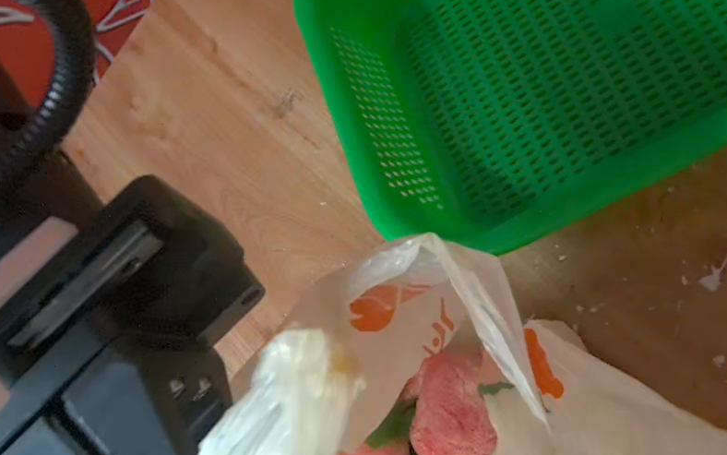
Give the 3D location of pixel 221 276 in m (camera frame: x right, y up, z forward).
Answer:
(-0.039, -0.012, 0.165)

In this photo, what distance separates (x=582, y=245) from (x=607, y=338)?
58 millimetres

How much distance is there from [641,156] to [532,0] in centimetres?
18.7

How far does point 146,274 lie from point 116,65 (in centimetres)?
56.6

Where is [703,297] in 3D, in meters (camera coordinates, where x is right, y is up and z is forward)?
(0.204, -0.040, 0.385)

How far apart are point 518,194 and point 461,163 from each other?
0.048 m

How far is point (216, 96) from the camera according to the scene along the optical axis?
588mm

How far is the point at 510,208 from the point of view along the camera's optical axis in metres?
0.440

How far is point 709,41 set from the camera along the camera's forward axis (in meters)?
0.412

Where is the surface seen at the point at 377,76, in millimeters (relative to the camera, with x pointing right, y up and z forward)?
(9, 107, 472)

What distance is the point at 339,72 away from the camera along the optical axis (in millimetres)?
420

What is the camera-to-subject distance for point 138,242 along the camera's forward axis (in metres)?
0.156

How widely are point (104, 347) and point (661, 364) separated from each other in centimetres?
34.3

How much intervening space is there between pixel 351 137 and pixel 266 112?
0.184 m

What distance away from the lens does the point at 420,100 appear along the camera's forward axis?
0.488 meters

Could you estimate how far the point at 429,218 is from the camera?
0.416 metres

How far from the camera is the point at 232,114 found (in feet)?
1.884

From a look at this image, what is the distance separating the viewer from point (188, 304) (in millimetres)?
165
